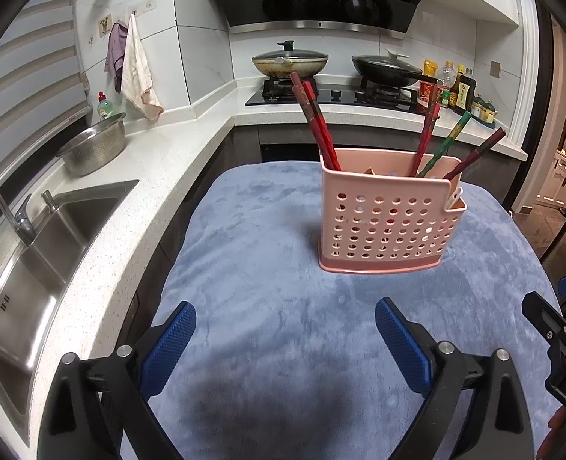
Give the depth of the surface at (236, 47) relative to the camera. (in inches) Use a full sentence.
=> The range from the camera to the surface at (236, 47) is 36.5 inches.
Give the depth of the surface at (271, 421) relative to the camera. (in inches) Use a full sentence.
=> The range from the camera to the surface at (271, 421) is 6.5 inches.
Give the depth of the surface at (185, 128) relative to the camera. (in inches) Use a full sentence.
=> The range from the camera to the surface at (185, 128) is 24.6 inches.
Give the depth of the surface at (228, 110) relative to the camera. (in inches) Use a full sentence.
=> The range from the camera to the surface at (228, 110) is 28.5 inches.
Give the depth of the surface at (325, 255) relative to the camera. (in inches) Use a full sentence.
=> The range from the camera to the surface at (325, 255) is 11.3 inches.
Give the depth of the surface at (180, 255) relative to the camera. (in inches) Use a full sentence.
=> The range from the camera to the surface at (180, 255) is 13.6 inches.
